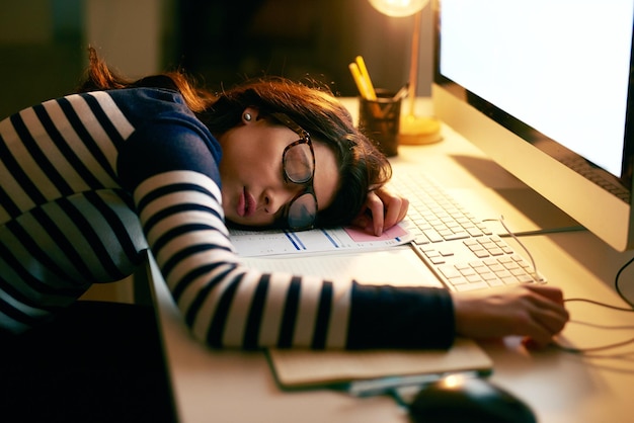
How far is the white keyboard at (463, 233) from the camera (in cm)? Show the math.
Edges: (397, 168), (526, 282)
Real span parallel to the image plane ≈ 24.7 cm
Span in pixels = √((526 - 397)² + (282 - 168)²) = 172 px
Focal length ≈ 710 px
Depth = focal length · real span / span in pixels = 710 · 24.7 / 172 = 102.0 cm
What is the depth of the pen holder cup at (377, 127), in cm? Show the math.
Edges: (390, 91), (384, 155)
Real span parallel to the image plane ≈ 12.9 cm
Span in pixels = √((390 - 384)² + (155 - 91)²) = 64 px
Depth = focal length · real span / span in pixels = 710 · 12.9 / 64 = 143.1 cm
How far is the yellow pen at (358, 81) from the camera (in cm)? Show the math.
Edges: (351, 62), (367, 100)
Real span parallel to the image plane ≈ 8.3 cm
Span in pixels = √((367 - 351)² + (100 - 62)²) = 41 px
Depth = focal length · real span / span in pixels = 710 · 8.3 / 41 = 143.7 cm
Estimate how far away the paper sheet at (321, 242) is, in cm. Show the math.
Edges: (230, 243), (411, 238)
Real span parallel to the image plane ≈ 26.4 cm
Span in pixels = √((411 - 230)² + (243 - 238)²) = 181 px
Depth = focal length · real span / span in pixels = 710 · 26.4 / 181 = 103.6 cm
